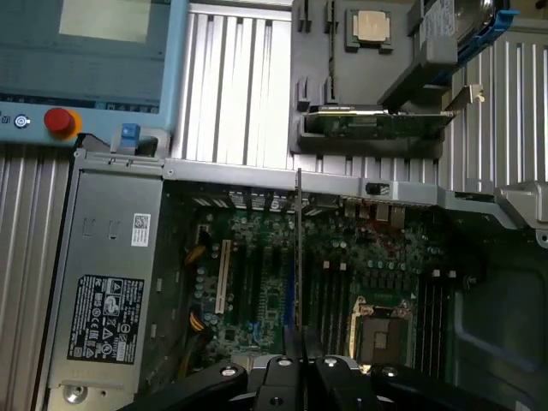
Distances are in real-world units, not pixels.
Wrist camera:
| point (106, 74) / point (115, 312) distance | 12 in |
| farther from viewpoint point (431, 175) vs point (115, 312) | Point (431, 175) |
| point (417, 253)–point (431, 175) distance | 4 in |
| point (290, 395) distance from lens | 3 in |
